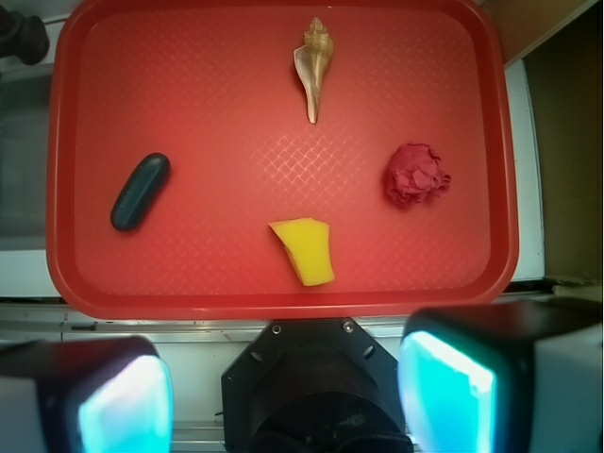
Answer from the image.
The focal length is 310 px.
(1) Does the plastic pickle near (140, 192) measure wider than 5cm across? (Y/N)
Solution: N
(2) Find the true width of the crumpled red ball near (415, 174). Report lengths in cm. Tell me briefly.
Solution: Probably around 4.8cm.
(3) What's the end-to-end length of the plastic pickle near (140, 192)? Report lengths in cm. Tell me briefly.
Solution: close to 7.5cm
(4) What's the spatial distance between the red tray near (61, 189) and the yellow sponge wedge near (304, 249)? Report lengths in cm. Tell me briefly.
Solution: Around 22.3cm, point to point.
